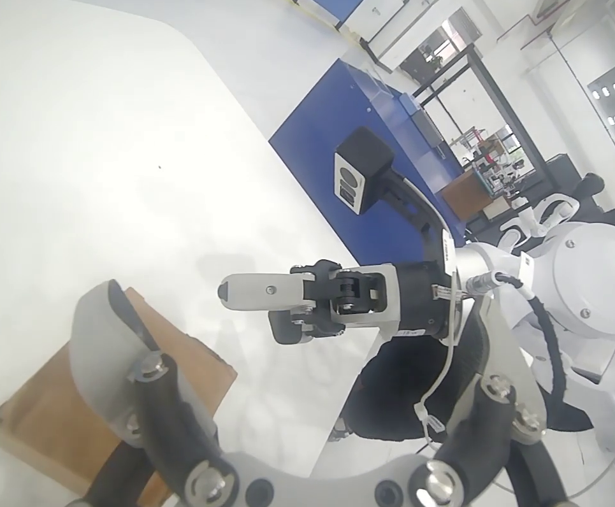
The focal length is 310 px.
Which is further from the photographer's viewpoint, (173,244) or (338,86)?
(338,86)

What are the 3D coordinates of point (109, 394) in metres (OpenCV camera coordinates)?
(-0.049, 0.034, 0.072)

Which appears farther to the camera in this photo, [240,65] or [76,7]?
[240,65]

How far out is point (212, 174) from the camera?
1.321ft

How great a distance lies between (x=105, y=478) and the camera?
64 mm

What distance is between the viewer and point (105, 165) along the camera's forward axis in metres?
0.304

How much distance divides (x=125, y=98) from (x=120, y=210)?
0.163m

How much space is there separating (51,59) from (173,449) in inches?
16.85

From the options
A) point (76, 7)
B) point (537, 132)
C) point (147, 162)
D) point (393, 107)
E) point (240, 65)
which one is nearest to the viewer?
point (147, 162)

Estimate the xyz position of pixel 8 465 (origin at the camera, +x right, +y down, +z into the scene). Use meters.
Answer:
(-0.167, 0.116, 0.153)

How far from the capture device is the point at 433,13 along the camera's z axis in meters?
4.759

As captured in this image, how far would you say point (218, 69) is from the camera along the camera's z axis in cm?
197.7

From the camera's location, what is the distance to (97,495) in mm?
62

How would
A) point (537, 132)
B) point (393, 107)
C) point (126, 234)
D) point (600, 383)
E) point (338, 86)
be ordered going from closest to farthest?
1. point (600, 383)
2. point (126, 234)
3. point (338, 86)
4. point (393, 107)
5. point (537, 132)

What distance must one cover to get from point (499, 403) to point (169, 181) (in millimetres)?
360

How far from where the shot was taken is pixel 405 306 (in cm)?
20.2

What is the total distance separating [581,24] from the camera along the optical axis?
495.5 centimetres

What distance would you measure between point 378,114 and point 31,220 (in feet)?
1.632

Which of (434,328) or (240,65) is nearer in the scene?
(434,328)

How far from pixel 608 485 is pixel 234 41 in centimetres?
662.3

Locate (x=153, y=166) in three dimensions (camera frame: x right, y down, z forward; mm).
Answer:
(-166, -93, 344)

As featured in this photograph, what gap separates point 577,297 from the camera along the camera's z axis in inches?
6.75

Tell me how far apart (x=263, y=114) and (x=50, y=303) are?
2080 millimetres
